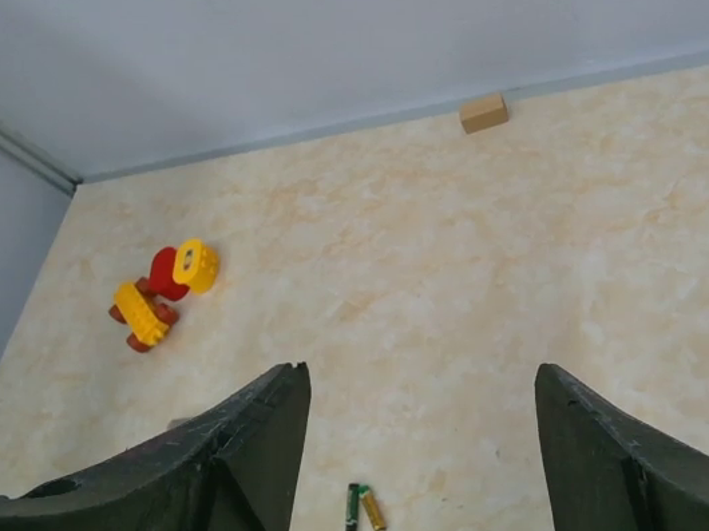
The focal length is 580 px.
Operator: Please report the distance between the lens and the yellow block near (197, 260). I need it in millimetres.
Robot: 695
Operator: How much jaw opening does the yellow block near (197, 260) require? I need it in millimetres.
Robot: 54
